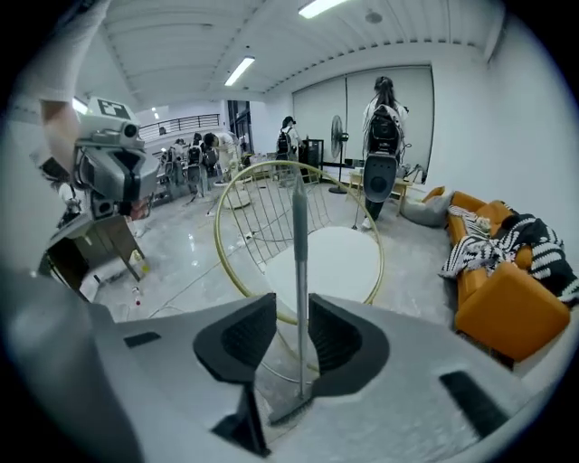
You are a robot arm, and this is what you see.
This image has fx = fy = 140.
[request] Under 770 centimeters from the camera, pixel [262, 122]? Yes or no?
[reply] yes
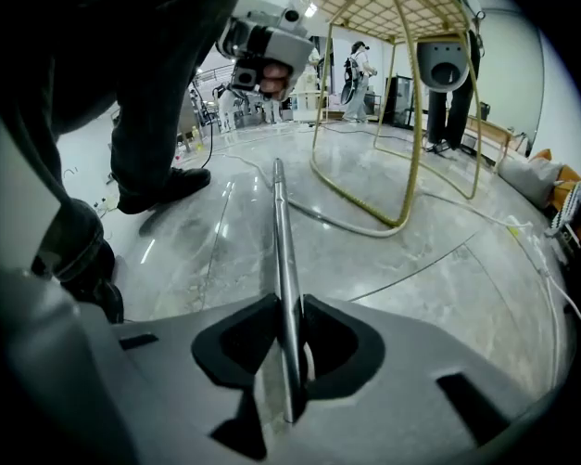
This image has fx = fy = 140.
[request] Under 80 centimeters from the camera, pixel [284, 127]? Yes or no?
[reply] no
